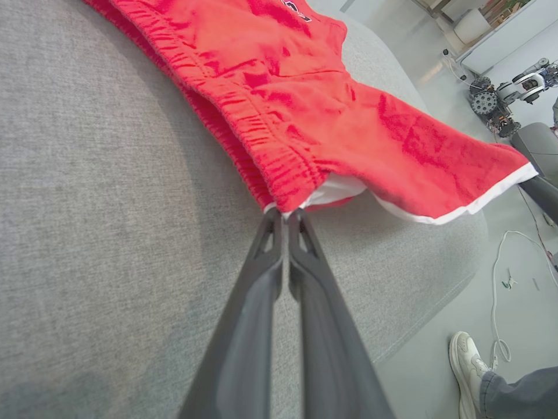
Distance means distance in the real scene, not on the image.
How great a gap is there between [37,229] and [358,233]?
20.2cm

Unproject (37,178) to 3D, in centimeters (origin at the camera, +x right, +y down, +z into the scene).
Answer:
(-9.6, -1.2, 10.8)

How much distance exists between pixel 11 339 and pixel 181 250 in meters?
0.068

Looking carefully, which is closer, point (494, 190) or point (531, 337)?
point (494, 190)

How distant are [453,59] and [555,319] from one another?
8.924 feet

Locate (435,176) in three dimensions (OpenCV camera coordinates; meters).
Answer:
(0.125, -0.026, 0.226)

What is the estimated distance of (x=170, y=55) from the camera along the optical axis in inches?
5.79

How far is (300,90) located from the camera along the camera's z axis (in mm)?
182

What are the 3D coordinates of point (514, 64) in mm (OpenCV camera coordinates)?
(2429, -1494, 2798)

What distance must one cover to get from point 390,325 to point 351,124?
0.163 m

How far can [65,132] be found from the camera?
120 mm

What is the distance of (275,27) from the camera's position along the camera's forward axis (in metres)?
0.209

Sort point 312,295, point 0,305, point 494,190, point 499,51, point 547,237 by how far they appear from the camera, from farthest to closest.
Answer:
point 499,51 → point 547,237 → point 494,190 → point 0,305 → point 312,295

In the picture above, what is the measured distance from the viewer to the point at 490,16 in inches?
131.68

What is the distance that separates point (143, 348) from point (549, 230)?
319.4 cm

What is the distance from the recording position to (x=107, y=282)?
11.6 cm

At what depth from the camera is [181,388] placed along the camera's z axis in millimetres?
129

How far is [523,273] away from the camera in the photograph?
1.525m

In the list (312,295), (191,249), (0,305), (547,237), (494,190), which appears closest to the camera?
(312,295)

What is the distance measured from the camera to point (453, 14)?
138.33 inches

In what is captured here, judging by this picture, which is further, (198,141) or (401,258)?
(401,258)

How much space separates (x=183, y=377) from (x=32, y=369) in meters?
0.059

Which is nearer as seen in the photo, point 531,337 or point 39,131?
point 39,131
